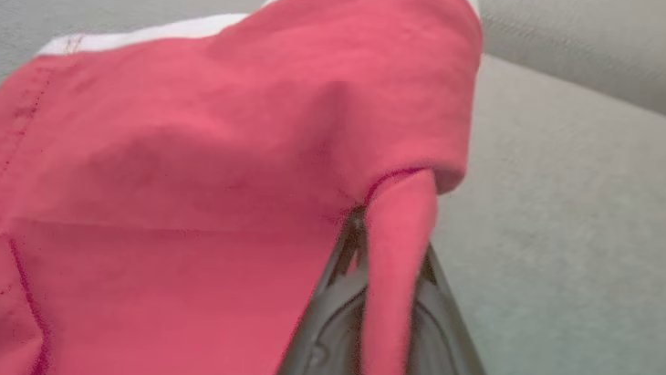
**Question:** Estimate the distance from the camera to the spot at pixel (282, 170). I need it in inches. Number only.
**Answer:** 3.9

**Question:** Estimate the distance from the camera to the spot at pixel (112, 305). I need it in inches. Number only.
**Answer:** 4.5

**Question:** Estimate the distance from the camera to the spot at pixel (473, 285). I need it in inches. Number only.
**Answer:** 6.6

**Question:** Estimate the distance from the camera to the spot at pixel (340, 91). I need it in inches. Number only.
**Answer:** 3.5

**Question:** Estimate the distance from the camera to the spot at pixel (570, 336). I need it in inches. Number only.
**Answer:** 6.1

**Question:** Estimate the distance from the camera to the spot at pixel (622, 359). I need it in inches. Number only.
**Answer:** 5.8

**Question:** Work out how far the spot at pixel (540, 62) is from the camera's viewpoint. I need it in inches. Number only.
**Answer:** 18.0

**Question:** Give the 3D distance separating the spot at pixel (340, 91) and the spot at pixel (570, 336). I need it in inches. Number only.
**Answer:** 5.0

